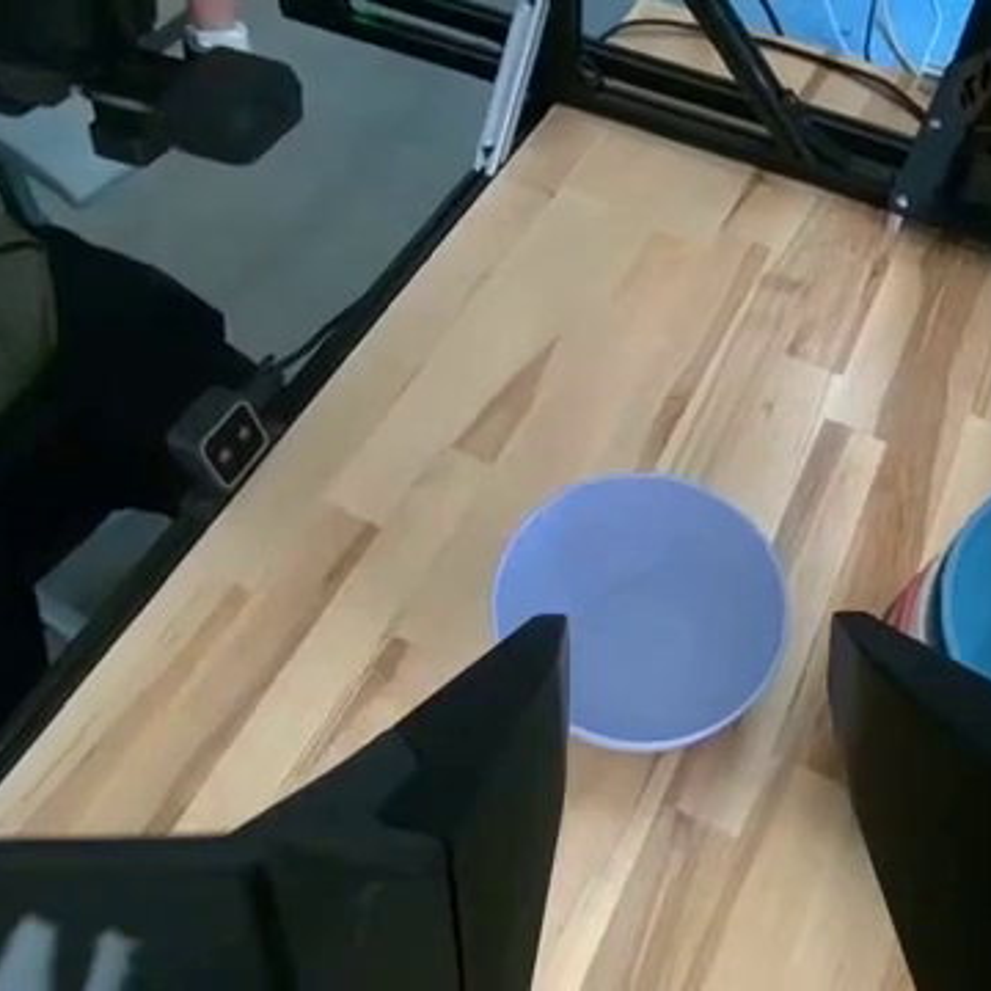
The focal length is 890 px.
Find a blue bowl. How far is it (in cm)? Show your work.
Pixel: (642, 560)
Opposite edges: (563, 494), (732, 719)
Size in pixels = √((732 - 563)² + (719 - 494)²) = 281 px
Actual size ≈ 14.7 cm
Depth = focal length · actual size / size in pixels = 890 · 14.7 / 281 = 46.6 cm
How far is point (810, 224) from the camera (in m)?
0.709
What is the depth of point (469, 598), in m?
0.525
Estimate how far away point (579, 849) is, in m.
0.453
